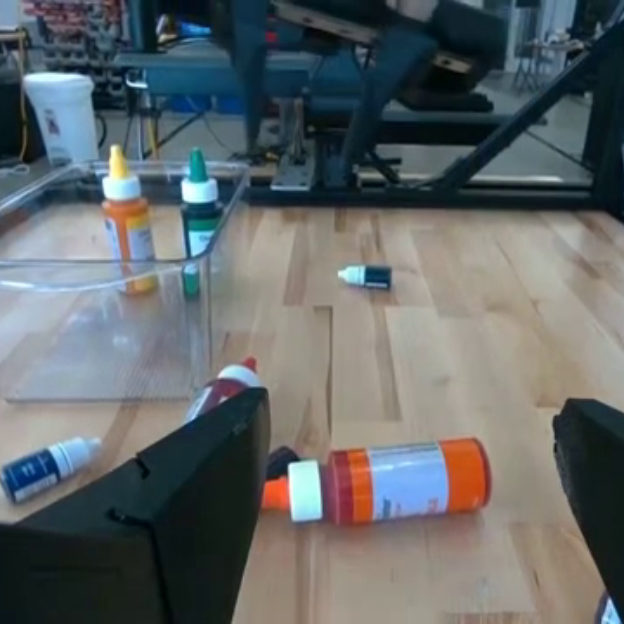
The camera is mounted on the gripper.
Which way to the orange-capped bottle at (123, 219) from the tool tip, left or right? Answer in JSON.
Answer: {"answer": "left"}
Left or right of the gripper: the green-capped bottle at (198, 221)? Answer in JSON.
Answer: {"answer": "left"}
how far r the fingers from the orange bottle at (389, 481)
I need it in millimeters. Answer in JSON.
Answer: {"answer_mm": 176}
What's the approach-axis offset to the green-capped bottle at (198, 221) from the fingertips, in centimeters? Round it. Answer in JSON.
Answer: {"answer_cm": 34}
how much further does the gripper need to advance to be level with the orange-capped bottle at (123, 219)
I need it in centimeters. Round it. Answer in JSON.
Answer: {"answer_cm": 30}
